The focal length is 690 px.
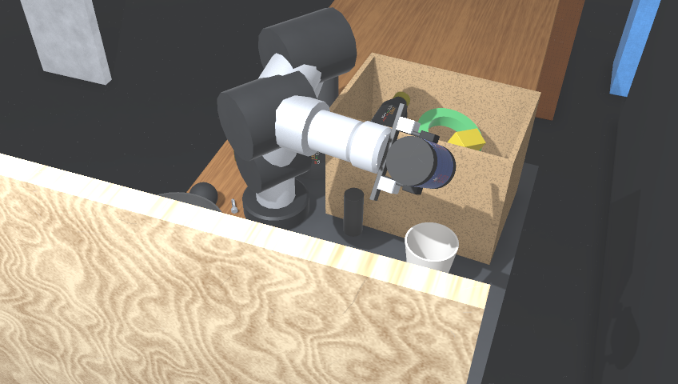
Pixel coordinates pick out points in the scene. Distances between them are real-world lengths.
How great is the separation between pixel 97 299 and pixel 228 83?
2.323m

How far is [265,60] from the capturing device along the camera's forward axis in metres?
0.919

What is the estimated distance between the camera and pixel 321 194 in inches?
50.21

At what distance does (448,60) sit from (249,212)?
68.5 cm

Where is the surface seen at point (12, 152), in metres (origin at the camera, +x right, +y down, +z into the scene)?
(-1.172, -0.142, 2.483)

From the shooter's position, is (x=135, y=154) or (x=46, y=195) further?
(x=135, y=154)

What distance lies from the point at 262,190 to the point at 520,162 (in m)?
0.427

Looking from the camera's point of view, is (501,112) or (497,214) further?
(501,112)

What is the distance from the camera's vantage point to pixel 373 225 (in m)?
1.207

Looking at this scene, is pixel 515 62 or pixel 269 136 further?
pixel 515 62

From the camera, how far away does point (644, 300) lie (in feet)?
4.703

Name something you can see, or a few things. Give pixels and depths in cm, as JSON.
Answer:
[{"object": "bottle", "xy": [420, 163], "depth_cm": 71.8}, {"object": "cup", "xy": [431, 246], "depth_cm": 111.8}, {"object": "cylinder", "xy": [353, 211], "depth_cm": 115.6}]

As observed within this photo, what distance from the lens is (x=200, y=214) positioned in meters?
0.471

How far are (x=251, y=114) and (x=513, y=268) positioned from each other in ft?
4.819

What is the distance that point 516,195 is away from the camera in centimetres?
127.8

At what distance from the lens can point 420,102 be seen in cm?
124.0

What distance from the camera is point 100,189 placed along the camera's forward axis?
19.25 inches

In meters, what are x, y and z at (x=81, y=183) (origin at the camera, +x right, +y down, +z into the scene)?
(-0.184, -0.006, 0.493)
